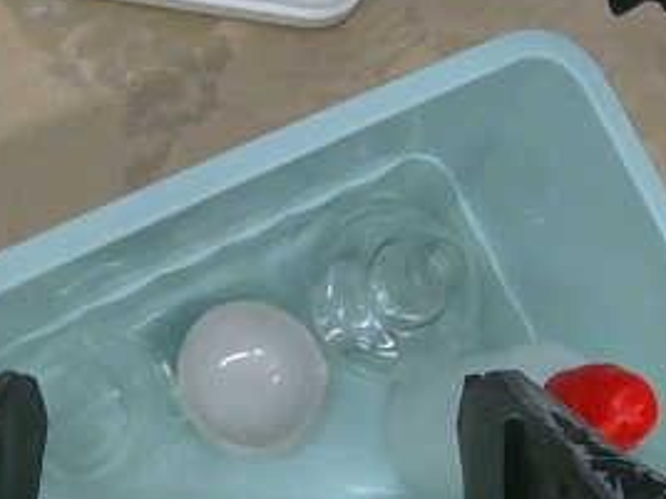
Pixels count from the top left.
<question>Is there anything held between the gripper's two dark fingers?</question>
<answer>No, nothing appears held.</answer>
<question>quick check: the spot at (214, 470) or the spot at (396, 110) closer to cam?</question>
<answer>The spot at (396, 110).</answer>
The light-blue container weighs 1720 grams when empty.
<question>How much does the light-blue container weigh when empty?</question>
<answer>The light-blue container weighs 1720 grams when empty.</answer>
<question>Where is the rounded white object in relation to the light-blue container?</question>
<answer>The rounded white object is inside the light-blue container.</answer>
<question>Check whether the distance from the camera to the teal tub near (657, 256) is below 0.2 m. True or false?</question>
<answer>False.</answer>
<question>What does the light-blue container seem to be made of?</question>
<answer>Plastic.</answer>
